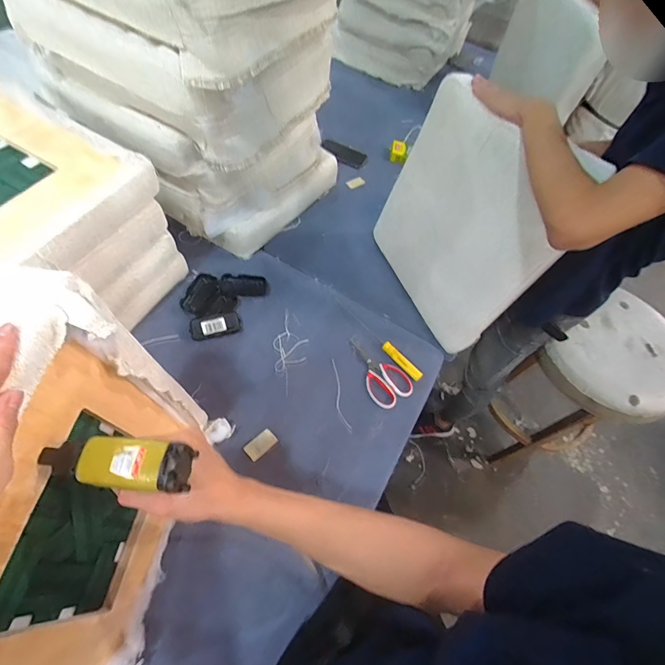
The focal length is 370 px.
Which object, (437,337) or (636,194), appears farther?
(437,337)

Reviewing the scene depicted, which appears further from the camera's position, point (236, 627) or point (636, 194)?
point (236, 627)

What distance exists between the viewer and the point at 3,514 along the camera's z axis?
326 millimetres

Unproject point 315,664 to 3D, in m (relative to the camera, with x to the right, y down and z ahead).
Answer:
(-0.020, 0.382, 0.429)

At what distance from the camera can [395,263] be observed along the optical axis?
97.9cm

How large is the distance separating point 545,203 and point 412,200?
1.001 feet

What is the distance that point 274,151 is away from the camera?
3.107 feet

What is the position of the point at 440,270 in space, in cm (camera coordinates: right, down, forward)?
(25.1, -14.5, 86.8)

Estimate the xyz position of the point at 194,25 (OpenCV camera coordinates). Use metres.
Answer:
(-0.202, -0.450, 0.545)

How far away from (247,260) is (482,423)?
3.961 ft

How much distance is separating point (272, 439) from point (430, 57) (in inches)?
72.88

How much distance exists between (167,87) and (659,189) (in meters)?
0.72

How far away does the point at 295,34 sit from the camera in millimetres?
712

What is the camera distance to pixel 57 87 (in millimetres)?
796

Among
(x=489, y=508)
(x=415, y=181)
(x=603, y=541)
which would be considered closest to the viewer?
(x=603, y=541)

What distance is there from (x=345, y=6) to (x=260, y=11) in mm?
1385

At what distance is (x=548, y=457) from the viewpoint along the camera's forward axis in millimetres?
1652

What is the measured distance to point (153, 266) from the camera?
0.81 m

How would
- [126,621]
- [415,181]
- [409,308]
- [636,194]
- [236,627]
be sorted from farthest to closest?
1. [409,308]
2. [415,181]
3. [236,627]
4. [126,621]
5. [636,194]

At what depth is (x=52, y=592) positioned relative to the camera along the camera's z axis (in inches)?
16.39

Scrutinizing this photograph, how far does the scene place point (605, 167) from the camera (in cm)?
63.2

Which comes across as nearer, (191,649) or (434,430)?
(191,649)

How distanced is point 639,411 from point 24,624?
1.28 m
